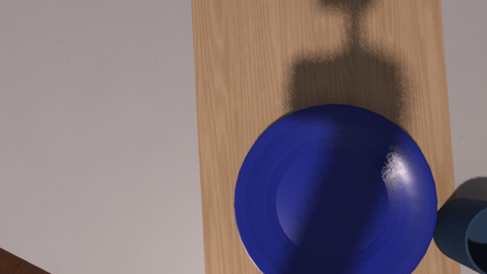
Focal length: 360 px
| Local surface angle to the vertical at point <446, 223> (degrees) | 0 deg |
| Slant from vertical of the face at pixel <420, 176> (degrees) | 70 deg |
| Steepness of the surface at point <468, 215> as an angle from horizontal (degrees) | 90 deg |
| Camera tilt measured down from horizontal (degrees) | 82 deg |
